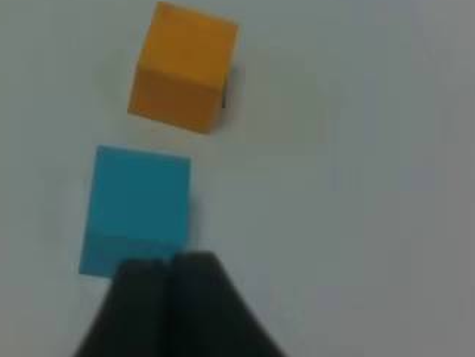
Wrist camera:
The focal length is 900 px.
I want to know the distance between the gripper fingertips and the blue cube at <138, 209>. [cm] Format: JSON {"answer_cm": 23.7}
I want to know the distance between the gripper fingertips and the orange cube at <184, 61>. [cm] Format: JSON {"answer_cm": 28.6}
